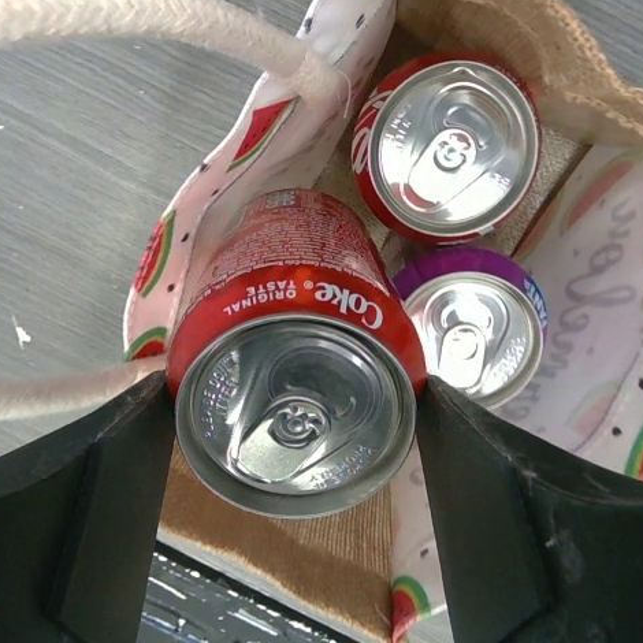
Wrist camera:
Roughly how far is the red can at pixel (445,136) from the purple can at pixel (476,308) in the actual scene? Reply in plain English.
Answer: 5.9 cm or so.
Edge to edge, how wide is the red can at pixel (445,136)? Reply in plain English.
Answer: Looks like 6.0 cm.
